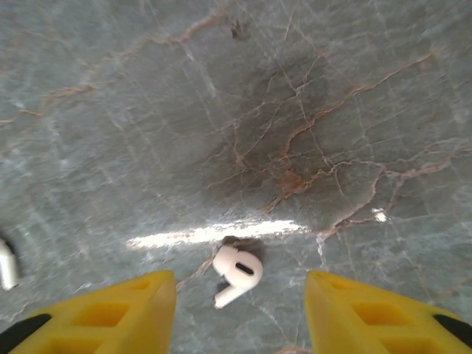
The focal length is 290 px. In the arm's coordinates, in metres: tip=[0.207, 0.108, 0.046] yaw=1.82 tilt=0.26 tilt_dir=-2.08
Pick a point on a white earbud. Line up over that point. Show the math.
White earbud: at (240, 267)
Where the gripper would land: (255, 232)
Error right in the image: about -0.005 m
Error up in the image: about -0.011 m
Image right, in the arm's axes = (cos(yaw), sin(yaw)) = (cos(1.82), sin(1.82)) = (-0.247, 0.969)
Image up, in the arm's axes = (-sin(yaw), cos(yaw)) = (-0.969, -0.247)
Move = error right * image right + error up * image up = -0.005 * (-0.247, 0.969) + (-0.011) * (-0.969, -0.247) = (0.012, -0.002) m
New position = tip + move = (0.207, 0.108) + (0.012, -0.002) = (0.219, 0.106) m
Length of the move = sqrt(0.012^2 + (-0.002)^2) = 0.012 m
Already lined up (within 0.02 m)? 0.012 < 0.02, so yes
